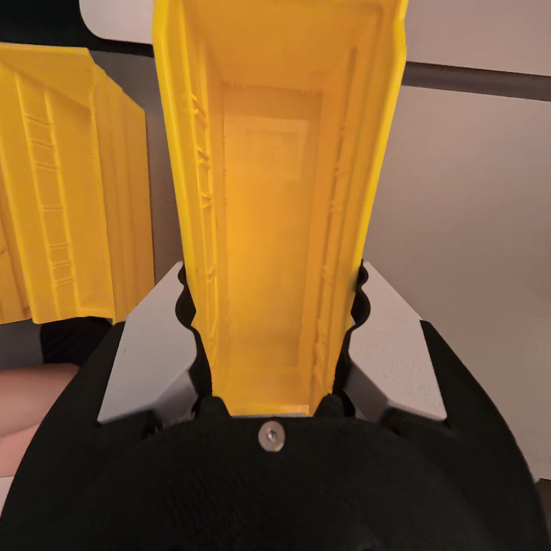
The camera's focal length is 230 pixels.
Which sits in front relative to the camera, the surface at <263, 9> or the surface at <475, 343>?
The surface at <263, 9>
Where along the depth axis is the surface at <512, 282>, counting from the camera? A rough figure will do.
0.33 metres
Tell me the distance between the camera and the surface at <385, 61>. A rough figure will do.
0.10 metres
